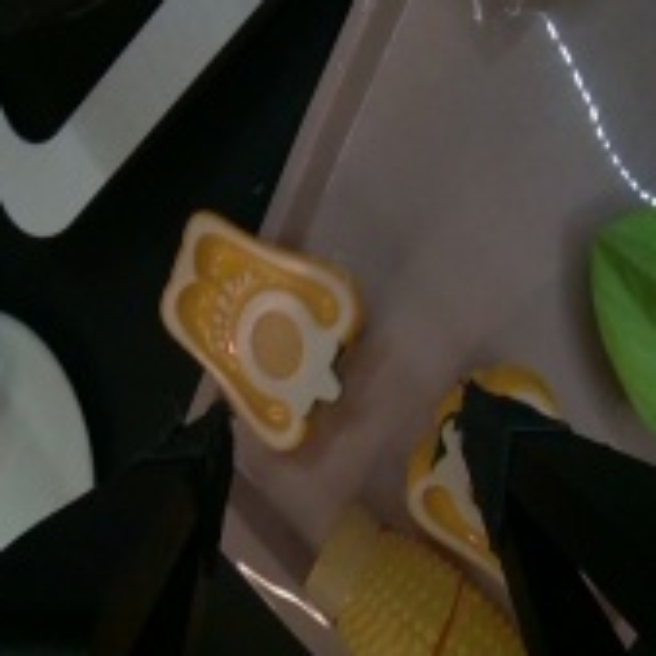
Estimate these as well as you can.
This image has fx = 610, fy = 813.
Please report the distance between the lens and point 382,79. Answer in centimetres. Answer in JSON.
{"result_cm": 19.6}
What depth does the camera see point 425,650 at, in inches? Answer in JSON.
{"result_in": 6.6}
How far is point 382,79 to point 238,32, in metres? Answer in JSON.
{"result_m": 0.049}
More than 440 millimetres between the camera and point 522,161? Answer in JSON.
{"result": false}
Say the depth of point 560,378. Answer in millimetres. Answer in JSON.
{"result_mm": 187}
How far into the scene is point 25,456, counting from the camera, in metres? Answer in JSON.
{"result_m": 0.231}
